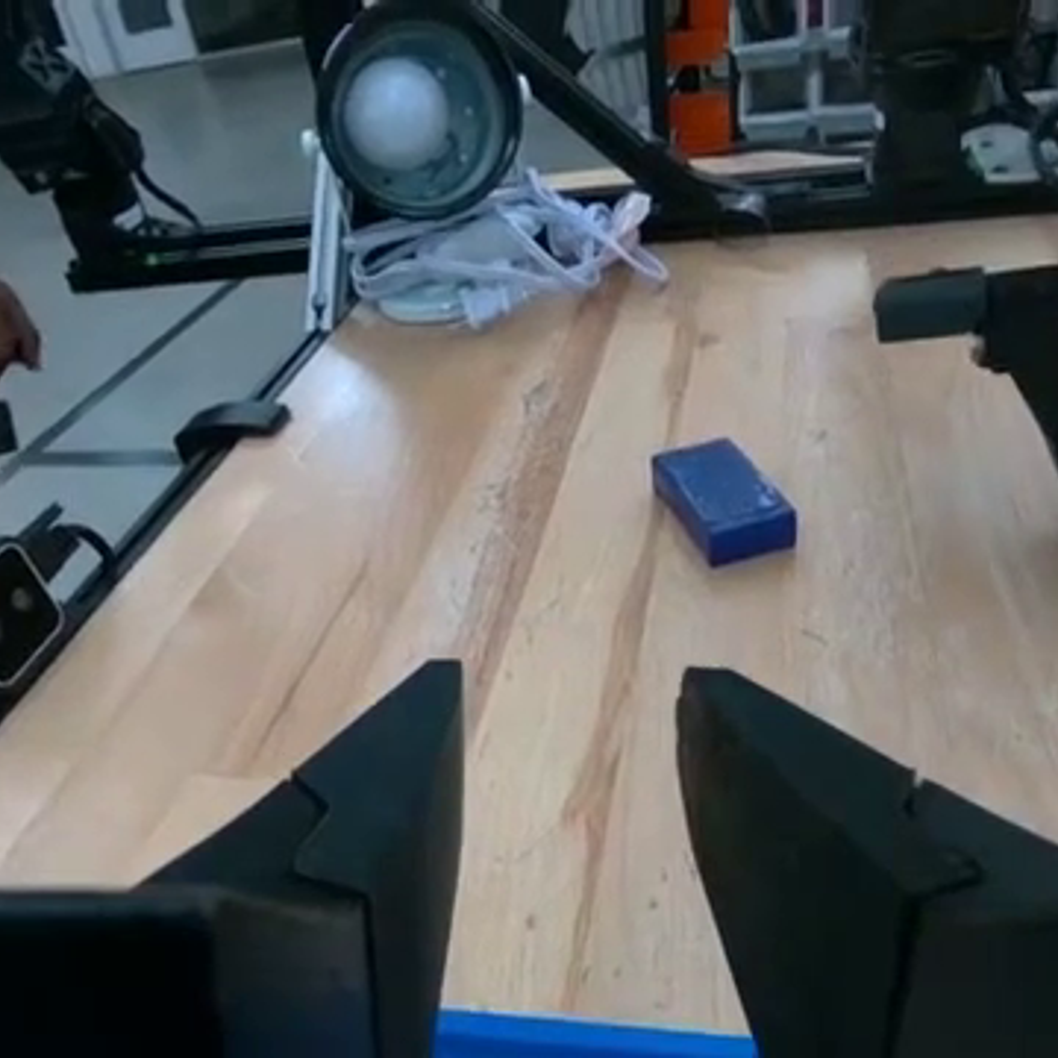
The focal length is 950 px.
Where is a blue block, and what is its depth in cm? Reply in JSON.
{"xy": [736, 512], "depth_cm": 35.2}
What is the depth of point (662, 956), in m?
0.235
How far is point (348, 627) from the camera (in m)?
0.364
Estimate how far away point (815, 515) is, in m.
0.368
